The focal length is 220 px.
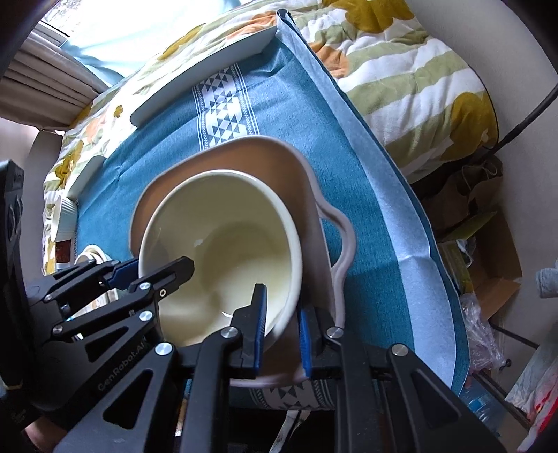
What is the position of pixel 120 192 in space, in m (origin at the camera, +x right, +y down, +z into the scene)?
(-0.245, -0.069, 0.255)

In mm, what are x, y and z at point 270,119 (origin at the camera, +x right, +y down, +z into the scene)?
(-9, -117, 189)

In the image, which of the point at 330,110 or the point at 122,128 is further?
the point at 122,128

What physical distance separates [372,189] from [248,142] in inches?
3.86

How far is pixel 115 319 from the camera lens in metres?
0.077

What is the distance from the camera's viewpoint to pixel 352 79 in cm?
35.1

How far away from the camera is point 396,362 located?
58 mm

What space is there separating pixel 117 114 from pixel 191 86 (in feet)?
2.640

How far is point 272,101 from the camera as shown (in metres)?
0.191

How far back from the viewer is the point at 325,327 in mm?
81

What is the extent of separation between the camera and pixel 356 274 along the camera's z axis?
0.486 feet

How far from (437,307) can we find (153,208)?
0.220m

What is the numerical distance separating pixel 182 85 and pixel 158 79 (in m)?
0.674

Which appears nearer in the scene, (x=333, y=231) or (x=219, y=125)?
(x=333, y=231)

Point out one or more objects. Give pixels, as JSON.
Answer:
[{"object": "floral quilt", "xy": [401, 69]}]

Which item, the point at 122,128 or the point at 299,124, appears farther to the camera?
the point at 122,128

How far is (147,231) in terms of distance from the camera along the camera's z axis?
0.132 meters

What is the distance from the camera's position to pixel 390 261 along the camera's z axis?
0.463ft
